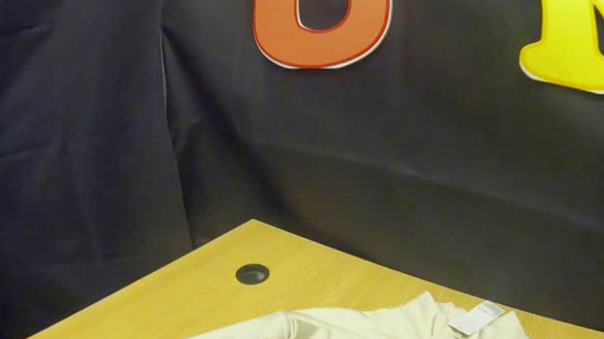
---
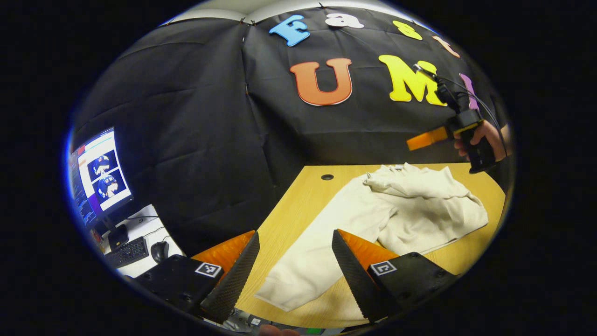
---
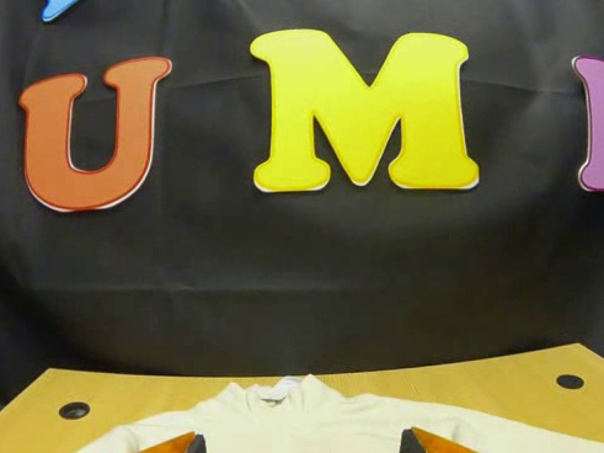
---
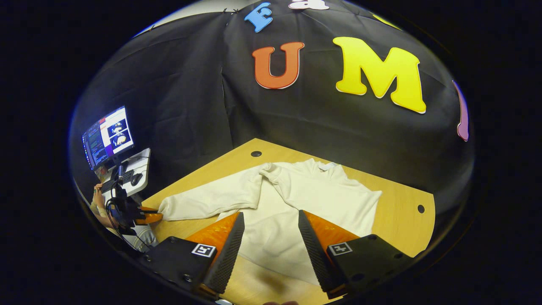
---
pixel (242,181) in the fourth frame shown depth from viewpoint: 49.3 cm
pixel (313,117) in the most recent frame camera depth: 54.8 cm
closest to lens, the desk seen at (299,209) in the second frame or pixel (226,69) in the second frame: The desk seen at (299,209) in the second frame
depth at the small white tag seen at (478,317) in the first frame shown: 35.9 cm
